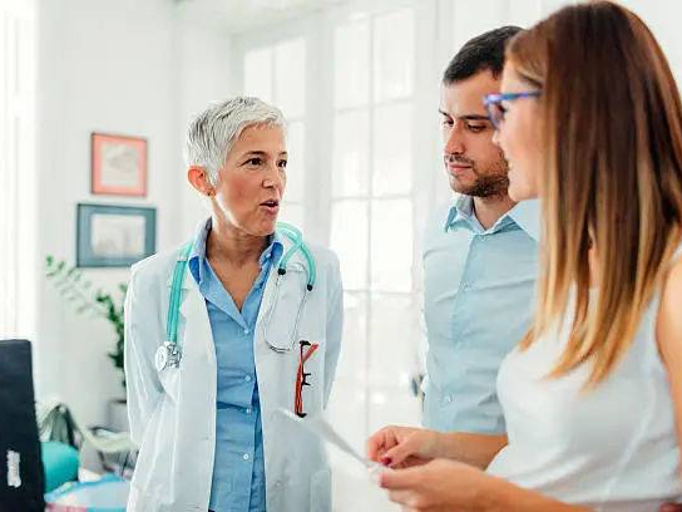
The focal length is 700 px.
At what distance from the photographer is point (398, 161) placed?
3.34 meters

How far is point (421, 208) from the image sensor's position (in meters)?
3.18

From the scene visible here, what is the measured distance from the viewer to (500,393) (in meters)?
1.06

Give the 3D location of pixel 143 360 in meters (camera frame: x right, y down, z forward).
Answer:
(-0.52, 0.28, 1.84)

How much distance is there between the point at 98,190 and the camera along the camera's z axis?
154 inches

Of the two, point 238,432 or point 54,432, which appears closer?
point 238,432

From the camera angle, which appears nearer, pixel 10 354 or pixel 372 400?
pixel 10 354

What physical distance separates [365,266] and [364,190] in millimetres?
388

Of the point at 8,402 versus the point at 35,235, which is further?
the point at 35,235

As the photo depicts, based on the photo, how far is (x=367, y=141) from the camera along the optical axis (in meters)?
3.51

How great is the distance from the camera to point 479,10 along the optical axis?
9.61ft

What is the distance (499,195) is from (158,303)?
90 centimetres

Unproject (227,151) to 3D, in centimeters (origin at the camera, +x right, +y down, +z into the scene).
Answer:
(-29, -27, 178)

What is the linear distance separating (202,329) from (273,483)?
41cm

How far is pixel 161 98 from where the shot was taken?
4194 millimetres

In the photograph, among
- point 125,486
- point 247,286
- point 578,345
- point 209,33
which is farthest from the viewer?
point 209,33

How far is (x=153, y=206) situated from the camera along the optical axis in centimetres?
418

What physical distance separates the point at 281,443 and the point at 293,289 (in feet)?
1.26

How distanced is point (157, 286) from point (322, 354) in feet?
1.52

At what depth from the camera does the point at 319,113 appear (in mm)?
3782

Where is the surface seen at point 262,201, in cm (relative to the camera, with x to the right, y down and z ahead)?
(-20, -14, 178)

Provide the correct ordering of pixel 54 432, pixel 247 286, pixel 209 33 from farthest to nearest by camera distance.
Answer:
pixel 209 33
pixel 54 432
pixel 247 286

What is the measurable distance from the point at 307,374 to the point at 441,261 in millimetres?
441
